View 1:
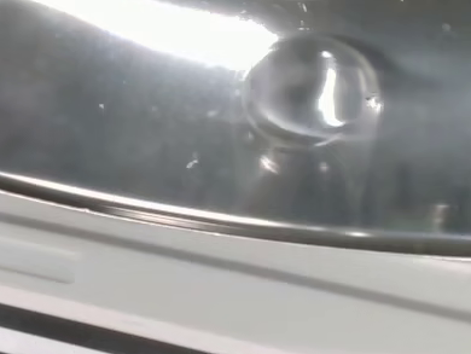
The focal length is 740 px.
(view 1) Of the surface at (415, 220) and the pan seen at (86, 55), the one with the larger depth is the pan seen at (86, 55).
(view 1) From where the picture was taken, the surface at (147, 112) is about twenty centimetres away.
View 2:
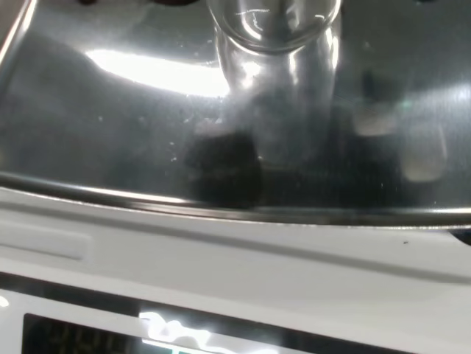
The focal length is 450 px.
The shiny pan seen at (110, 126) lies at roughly sixteen centimetres from the camera.
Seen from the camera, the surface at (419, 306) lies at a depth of fourteen centimetres.
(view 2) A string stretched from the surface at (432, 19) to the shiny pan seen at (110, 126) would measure twelve centimetres.
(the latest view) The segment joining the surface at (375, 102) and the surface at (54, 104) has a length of eleven centimetres.
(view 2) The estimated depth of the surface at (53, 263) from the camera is sixteen centimetres.
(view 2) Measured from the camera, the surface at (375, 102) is fifteen centimetres away.
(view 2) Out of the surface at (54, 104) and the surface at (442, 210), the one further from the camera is the surface at (54, 104).
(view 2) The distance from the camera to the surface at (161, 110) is sixteen centimetres.
